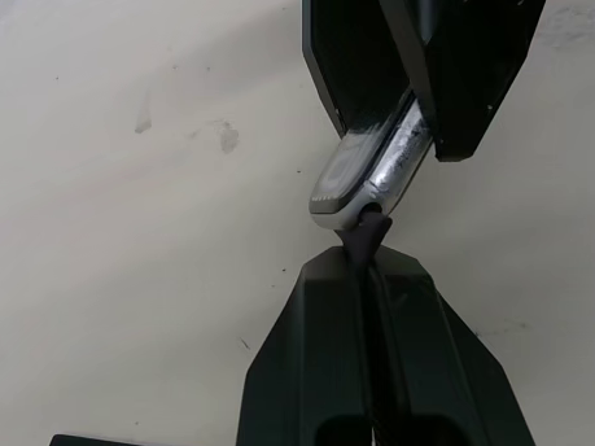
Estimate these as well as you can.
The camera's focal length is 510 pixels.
[request] how much deeper in the frame is pixel <233, 134> than pixel <433, 75>
Measure in cm. Use a full sentence.
[reply] With pixel <433, 75> set to zero depth, pixel <233, 134> sits at 13.7 cm.
[request] What's the depth of pixel <316, 193> in this frame? Measure in cm. Use a full sentence.
[reply] The distance from the camera to pixel <316, 193> is 9.9 cm.
[request] Between pixel <215, 44> and the thin dark purple strap @ <363, 236>, which is nearer the lens? Use a full sentence.
[reply] Out of the thin dark purple strap @ <363, 236> and pixel <215, 44>, closest to the camera is the thin dark purple strap @ <363, 236>.
